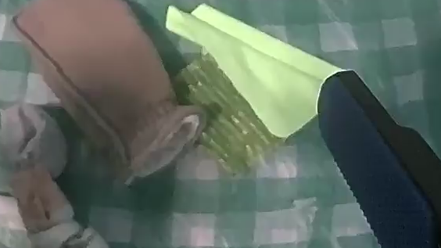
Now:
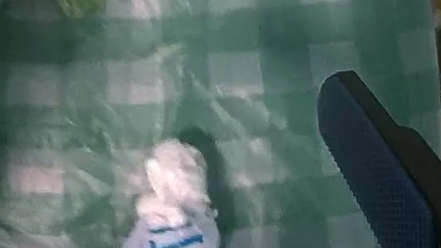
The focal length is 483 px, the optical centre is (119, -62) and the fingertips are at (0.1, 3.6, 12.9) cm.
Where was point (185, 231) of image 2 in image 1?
out of view
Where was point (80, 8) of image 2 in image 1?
[238, 172]
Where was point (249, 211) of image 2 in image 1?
out of view
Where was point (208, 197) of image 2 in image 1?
out of view
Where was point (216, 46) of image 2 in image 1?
[339, 200]
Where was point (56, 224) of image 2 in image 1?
out of view
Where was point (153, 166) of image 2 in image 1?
out of view
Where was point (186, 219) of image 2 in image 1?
out of view
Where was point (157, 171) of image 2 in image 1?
out of view
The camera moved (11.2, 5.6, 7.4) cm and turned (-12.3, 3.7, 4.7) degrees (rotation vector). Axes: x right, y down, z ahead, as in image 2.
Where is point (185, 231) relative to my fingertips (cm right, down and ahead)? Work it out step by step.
In image 1: out of view, so can't triangulate
Estimated depth ≈ 22.8 cm
Right of the camera ≈ 3.6 cm
Down from the camera ≈ 16.0 cm
Offset = (right, down, depth) - fingertips = (3.6, 16.0, 22.8) - (0.1, 3.6, 12.9) = (3.5, 12.4, 9.9) cm
Between the fingers? no
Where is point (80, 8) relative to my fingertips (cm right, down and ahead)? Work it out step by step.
In image 1: (238, 172)
Lens distortion: too large to triangulate
Estimated depth ≈ 31.7 cm
Right of the camera = (x - centre x) * depth / focal length = (80 - 119) * 31.7 / 483 = -2.6 cm
Down from the camera = (y - centre y) * depth / focal length = (8 - (-62)) * 31.7 / 483 = 4.6 cm
Offset = (right, down, depth) - fingertips = (-2.6, 4.6, 31.7) - (0.1, 3.6, 12.9) = (-2.7, 1.0, 18.8) cm
Between the fingers? no
